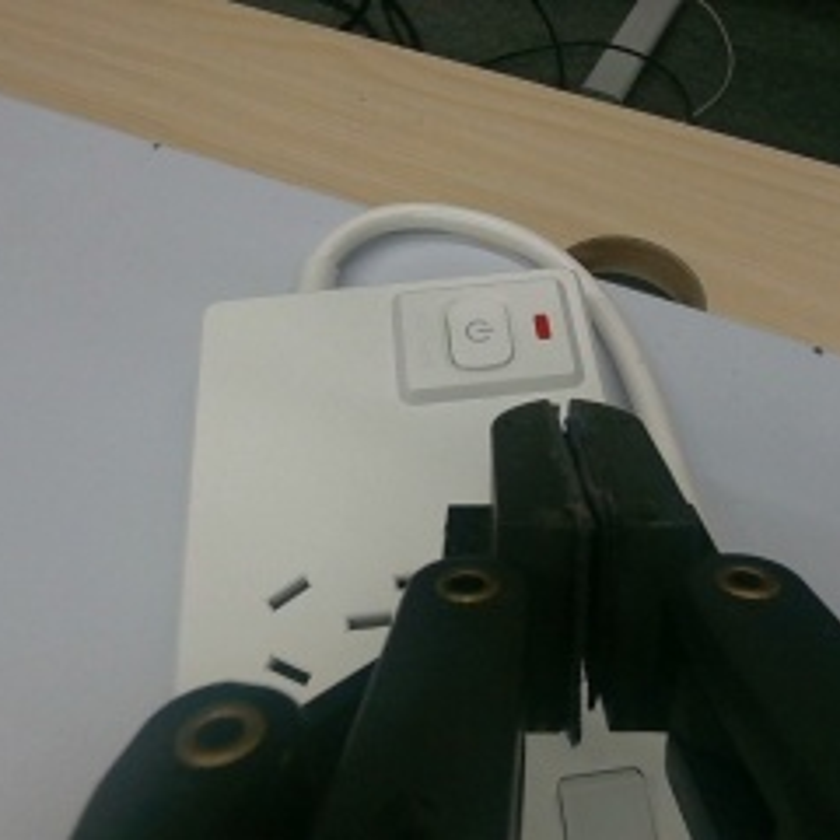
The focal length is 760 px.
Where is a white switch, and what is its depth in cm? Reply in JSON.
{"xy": [481, 341], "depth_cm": 16.2}
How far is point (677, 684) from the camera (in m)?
0.07
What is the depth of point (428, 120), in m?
0.27
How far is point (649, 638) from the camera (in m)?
0.07
